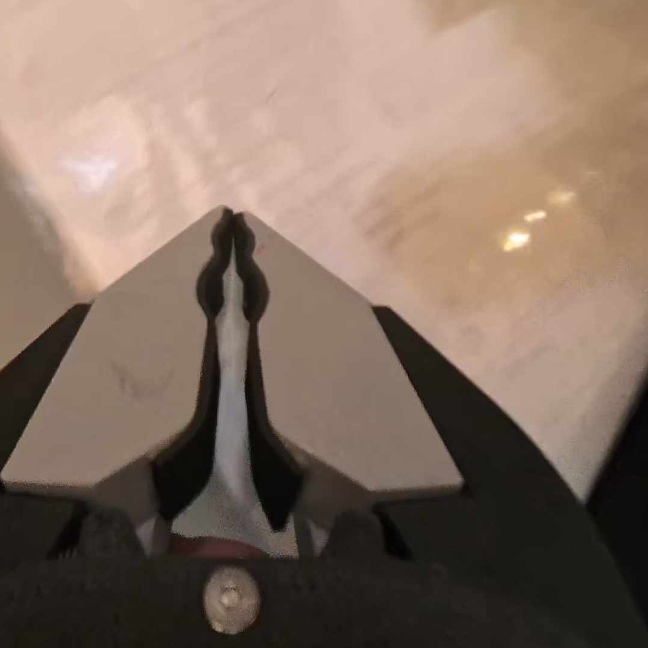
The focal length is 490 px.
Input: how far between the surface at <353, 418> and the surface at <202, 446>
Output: 23 millimeters
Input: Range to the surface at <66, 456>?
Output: 65 millimeters
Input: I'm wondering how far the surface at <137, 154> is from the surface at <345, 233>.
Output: 77 millimeters
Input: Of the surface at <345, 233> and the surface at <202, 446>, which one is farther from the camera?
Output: the surface at <345, 233>
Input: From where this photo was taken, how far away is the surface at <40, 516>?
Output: 59 millimeters
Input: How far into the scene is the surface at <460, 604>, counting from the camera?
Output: 57 millimeters
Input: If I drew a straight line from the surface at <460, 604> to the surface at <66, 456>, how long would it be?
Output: 51 millimeters
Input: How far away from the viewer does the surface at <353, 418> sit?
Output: 78 millimeters
